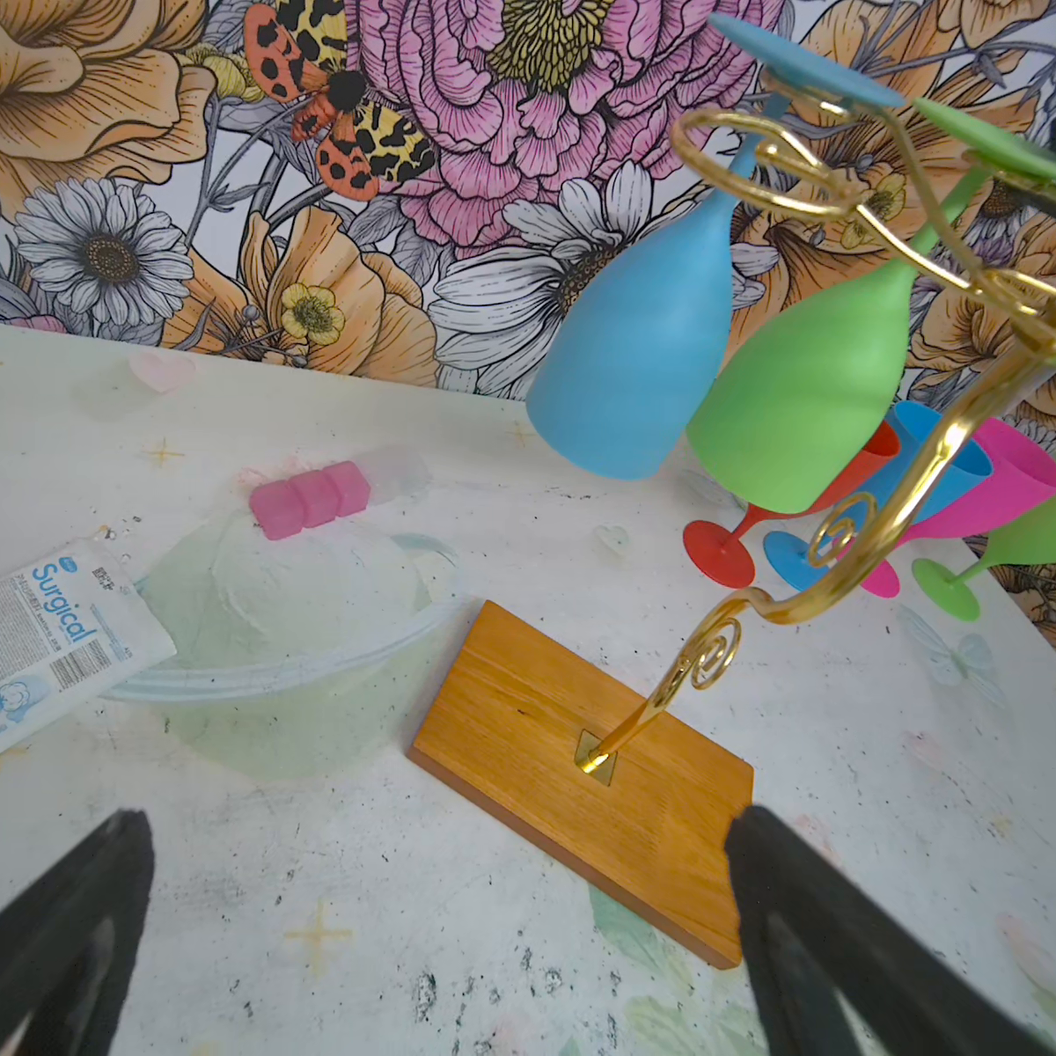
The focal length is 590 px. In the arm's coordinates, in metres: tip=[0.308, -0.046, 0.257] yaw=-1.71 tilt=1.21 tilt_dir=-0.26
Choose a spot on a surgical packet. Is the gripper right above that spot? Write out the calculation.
Surgical packet: pixel (38, 640)
Going straight down, the gripper lands at: (289, 994)
Gap right in the picture: about -0.165 m
Gap up in the picture: about 0.149 m
Picture right, in the arm's axes = (cos(yaw), sin(yaw)) = (cos(-1.71), sin(-1.71)) = (-0.139, -0.990)
Picture up, in the arm's axes = (-sin(yaw), cos(yaw)) = (0.990, -0.139)
Move = gap right * picture right + gap up * picture up = -0.165 * (-0.139, -0.990) + 0.149 * (0.990, -0.139) = (0.170, 0.143) m
New position = tip + move = (0.308, -0.046) + (0.170, 0.143) = (0.478, 0.097) m
Length of the move = sqrt(0.170^2 + 0.143^2) = 0.222 m
Lined up (within 0.02 m)? 0.222 >= 0.02, so no
